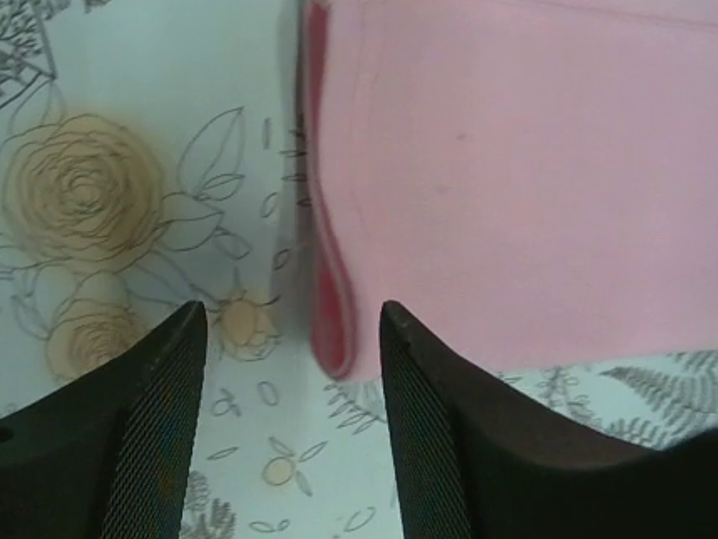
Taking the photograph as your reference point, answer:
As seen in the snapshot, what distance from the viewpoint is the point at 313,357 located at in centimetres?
19.1

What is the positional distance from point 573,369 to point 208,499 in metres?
0.124

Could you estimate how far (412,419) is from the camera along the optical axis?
108mm

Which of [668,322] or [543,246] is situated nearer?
[543,246]

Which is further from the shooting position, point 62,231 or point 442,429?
point 62,231

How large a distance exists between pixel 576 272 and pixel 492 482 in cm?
16.2

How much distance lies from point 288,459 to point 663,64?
0.166 metres

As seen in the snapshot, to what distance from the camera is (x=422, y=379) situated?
0.329 ft

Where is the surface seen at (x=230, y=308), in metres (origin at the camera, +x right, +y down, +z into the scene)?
(-0.035, 0.011, 0.178)

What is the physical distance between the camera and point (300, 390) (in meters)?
0.192

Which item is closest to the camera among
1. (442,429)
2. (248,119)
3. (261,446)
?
(442,429)

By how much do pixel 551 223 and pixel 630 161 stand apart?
0.107 feet

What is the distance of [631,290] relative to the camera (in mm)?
226

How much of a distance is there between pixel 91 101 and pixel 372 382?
0.367ft

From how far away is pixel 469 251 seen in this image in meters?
0.200

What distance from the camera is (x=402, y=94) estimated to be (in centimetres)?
17.9

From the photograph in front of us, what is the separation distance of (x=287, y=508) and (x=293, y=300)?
0.066m

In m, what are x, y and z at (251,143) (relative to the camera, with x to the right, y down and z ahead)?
(-0.028, -0.033, 0.169)

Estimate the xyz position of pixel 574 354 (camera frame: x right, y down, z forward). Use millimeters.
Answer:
(70, 27, 224)

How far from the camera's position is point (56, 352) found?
0.165 m

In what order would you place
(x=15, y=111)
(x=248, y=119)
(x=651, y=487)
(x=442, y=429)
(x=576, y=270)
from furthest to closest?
(x=576, y=270), (x=248, y=119), (x=15, y=111), (x=442, y=429), (x=651, y=487)

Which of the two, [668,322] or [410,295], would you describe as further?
[668,322]

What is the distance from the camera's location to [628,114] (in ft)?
0.680
